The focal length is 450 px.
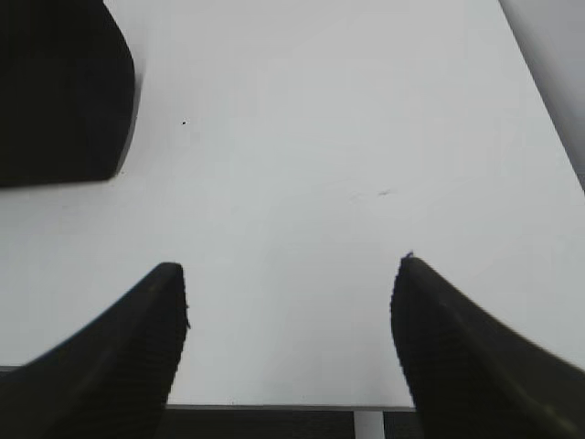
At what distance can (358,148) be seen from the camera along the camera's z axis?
434 millimetres

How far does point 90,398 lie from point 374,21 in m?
0.55

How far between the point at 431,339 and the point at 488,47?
1.658 ft

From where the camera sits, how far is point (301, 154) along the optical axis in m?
0.43

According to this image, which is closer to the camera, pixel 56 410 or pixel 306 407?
pixel 56 410

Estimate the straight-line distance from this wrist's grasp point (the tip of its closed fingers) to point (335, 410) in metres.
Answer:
0.22

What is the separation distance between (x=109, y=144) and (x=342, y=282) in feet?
0.79

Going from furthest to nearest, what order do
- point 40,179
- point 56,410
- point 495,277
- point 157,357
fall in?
point 40,179
point 495,277
point 157,357
point 56,410

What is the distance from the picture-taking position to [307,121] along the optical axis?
0.46 m

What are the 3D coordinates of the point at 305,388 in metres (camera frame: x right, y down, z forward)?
(0.008, 0.128, 0.312)

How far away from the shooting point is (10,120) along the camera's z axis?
0.36 metres

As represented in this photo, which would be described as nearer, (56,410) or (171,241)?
(56,410)

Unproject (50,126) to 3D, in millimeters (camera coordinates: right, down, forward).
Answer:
(-198, -62, 367)

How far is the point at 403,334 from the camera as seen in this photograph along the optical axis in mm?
112

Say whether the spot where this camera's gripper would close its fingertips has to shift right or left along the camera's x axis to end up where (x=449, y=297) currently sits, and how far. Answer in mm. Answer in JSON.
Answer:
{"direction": "right", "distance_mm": 34}

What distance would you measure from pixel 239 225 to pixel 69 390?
32.3cm

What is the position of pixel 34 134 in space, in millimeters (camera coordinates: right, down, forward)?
(-213, -56, 371)

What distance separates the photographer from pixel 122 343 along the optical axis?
0.263 ft

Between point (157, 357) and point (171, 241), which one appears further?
point (171, 241)

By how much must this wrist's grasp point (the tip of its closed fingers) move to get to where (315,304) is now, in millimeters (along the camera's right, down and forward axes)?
(18, 53, 225)

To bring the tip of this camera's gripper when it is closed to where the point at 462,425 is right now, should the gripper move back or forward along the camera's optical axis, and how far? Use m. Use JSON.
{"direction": "back", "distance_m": 0.041}

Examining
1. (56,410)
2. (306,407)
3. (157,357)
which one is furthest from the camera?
(306,407)

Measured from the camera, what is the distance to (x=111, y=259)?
0.37m

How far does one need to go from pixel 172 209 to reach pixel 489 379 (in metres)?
0.36

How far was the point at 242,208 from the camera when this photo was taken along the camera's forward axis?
0.40 metres

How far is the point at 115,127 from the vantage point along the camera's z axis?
418 millimetres

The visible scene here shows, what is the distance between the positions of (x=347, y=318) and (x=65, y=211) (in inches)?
10.29
